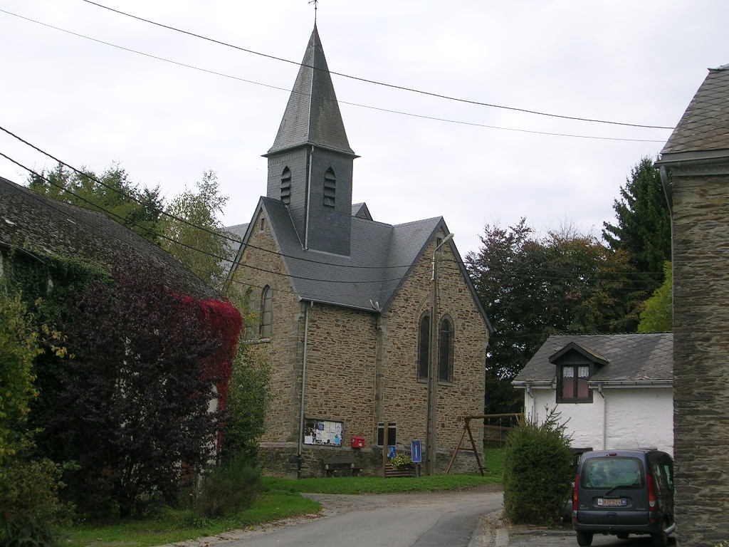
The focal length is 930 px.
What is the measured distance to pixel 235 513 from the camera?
61.4 feet

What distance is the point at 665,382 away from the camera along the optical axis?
23625 millimetres

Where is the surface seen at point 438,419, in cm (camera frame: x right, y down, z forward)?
(295, 585, 3716)

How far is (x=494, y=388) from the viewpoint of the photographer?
48938 mm

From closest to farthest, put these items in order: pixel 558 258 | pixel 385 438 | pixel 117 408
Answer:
pixel 117 408 < pixel 385 438 < pixel 558 258

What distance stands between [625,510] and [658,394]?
9315 mm

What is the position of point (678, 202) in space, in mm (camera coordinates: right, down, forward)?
(4776, -1079, 14156)

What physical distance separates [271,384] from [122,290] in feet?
55.8

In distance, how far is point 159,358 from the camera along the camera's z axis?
17609 mm

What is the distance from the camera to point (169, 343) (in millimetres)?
17594

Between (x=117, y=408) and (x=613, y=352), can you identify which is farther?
(x=613, y=352)

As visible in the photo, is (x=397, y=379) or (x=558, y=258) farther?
(x=558, y=258)

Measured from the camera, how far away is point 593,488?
1591 cm

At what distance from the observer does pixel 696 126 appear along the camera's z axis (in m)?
14.7

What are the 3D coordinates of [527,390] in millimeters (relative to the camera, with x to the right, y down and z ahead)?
(4700, 3384, 26859)

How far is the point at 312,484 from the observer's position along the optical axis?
2945 cm

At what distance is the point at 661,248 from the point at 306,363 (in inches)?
989

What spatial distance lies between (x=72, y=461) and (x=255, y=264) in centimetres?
2092

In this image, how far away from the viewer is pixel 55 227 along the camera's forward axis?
19.4 metres

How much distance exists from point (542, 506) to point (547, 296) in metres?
31.8

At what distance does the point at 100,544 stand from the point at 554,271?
3804 cm

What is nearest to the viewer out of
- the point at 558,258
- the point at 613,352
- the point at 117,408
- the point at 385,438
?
the point at 117,408
